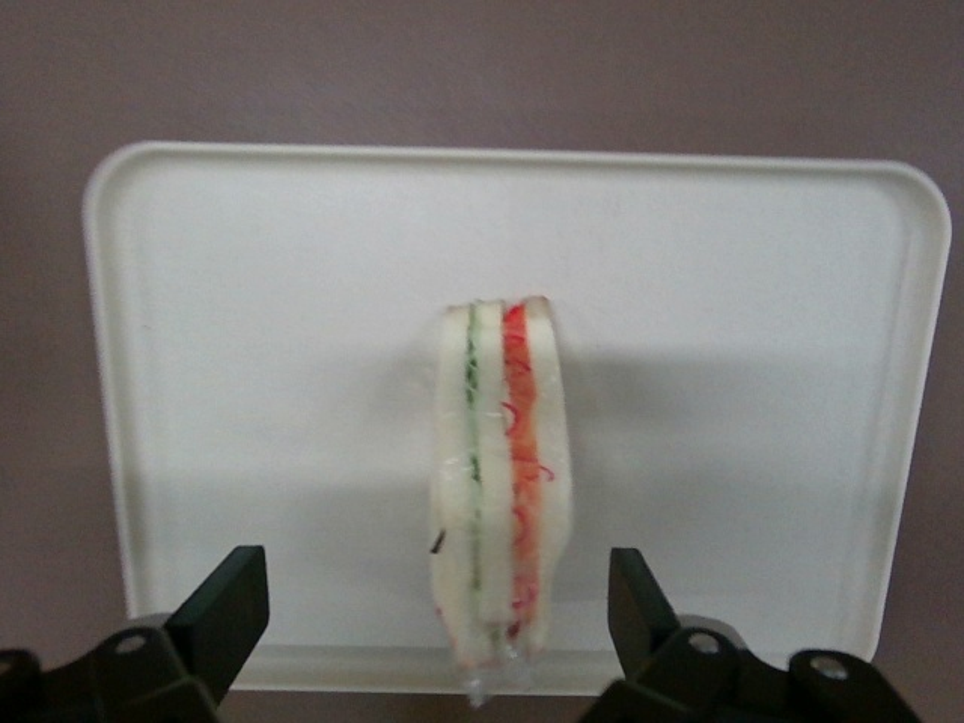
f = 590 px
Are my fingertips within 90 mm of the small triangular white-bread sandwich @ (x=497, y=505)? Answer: Yes
